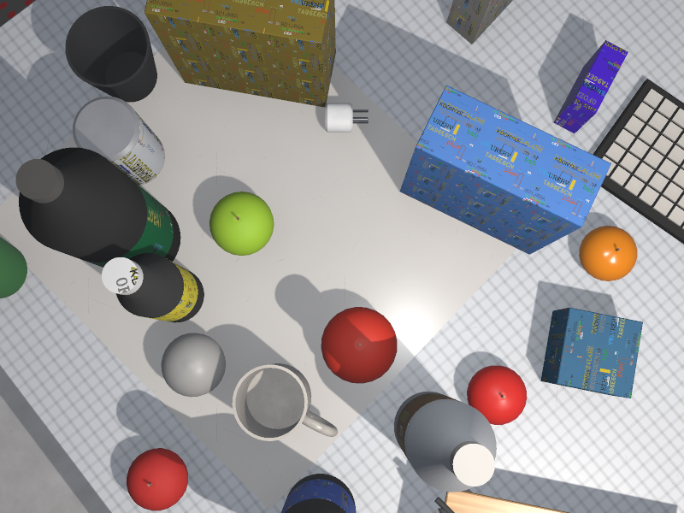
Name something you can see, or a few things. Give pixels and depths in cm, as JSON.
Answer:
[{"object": "box", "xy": [592, 351], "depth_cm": 81.8}, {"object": "mug", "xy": [276, 403], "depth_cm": 87.5}]

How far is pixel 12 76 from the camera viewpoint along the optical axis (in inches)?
36.35

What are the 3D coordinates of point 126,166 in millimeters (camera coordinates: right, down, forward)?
(-219, -91, 820)

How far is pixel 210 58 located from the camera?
822 millimetres

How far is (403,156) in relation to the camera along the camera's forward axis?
911 millimetres

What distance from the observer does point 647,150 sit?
89.8 cm

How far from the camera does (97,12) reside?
84.0cm

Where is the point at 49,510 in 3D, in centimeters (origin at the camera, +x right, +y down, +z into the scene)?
(-52.5, 45.6, 145.2)

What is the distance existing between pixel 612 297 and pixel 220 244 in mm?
433

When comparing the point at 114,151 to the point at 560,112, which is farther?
the point at 560,112

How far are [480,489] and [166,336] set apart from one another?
0.379 m

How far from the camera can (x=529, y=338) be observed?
888 millimetres

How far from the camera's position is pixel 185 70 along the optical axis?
0.876m

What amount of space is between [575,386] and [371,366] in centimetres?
20.6

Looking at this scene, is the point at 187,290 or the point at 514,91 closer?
the point at 187,290

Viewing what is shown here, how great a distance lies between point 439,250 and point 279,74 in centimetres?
25.9

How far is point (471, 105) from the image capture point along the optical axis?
2.340ft

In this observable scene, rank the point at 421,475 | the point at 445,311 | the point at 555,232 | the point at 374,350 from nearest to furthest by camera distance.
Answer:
the point at 421,475 → the point at 555,232 → the point at 374,350 → the point at 445,311
